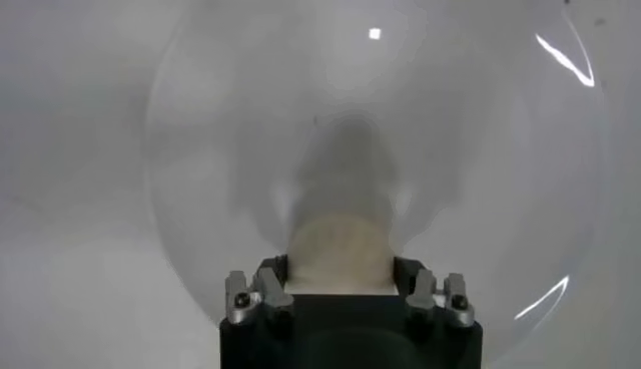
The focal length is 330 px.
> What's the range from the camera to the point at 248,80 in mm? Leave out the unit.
228
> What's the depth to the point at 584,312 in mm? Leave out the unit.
260
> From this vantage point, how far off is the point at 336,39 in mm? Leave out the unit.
230
